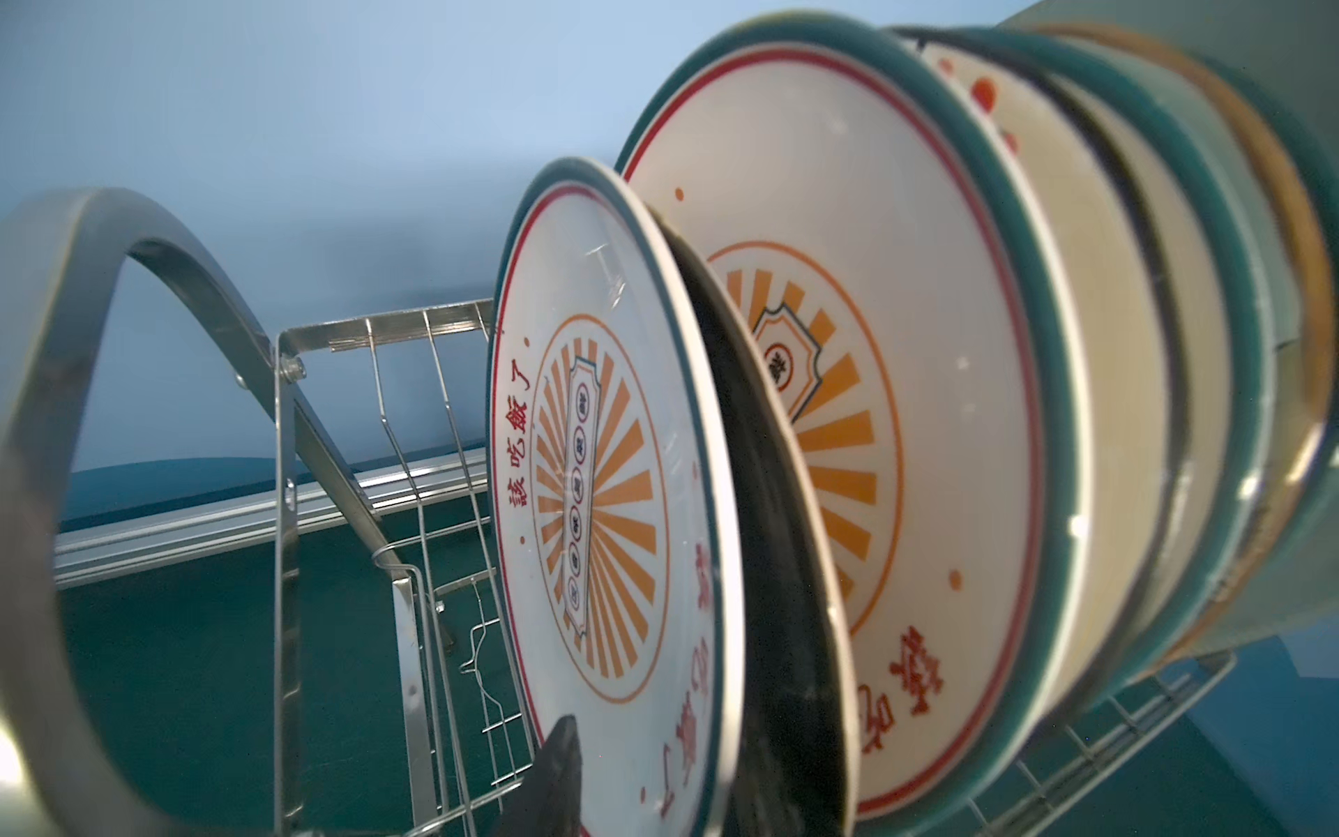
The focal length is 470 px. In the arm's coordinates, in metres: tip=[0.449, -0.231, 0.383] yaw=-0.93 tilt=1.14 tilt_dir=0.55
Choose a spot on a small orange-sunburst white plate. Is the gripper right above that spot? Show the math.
Small orange-sunburst white plate: pixel (601, 462)
Spot straight below the gripper: (662, 716)
Error right in the image ≈ -0.016 m
Error up in the image ≈ 0.061 m
Image right, in the arm's axes = (cos(yaw), sin(yaw)) = (cos(-0.93), sin(-0.93)) = (0.598, -0.802)
Image up, in the arm's axes = (-sin(yaw), cos(yaw)) = (0.802, 0.598)
Move = error right × image right + error up × image up = -0.016 × (0.598, -0.802) + 0.061 × (0.802, 0.598) = (0.039, 0.049) m
Goal = tip + move = (0.449, -0.231) + (0.039, 0.049) = (0.488, -0.182) m
Distance to move = √(0.039² + 0.049²) = 0.063 m
Lined up (within 0.02 m)? 0.063 ≥ 0.02, so no
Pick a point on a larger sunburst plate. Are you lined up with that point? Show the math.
Larger sunburst plate: pixel (869, 361)
Spot straight below the gripper: (662, 716)
Error right in the image ≈ 0.036 m
Error up in the image ≈ 0.054 m
Image right, in the arm's axes = (cos(yaw), sin(yaw)) = (cos(-0.93), sin(-0.93)) = (0.598, -0.802)
Image up, in the arm's axes = (-sin(yaw), cos(yaw)) = (0.802, 0.598)
Move = error right × image right + error up × image up = 0.036 × (0.598, -0.802) + 0.054 × (0.802, 0.598) = (0.065, 0.003) m
Goal = tip + move = (0.449, -0.231) + (0.065, 0.003) = (0.514, -0.228) m
Distance to move = √(0.065² + 0.003²) = 0.065 m
Lined up (within 0.02 m)? 0.065 ≥ 0.02, so no
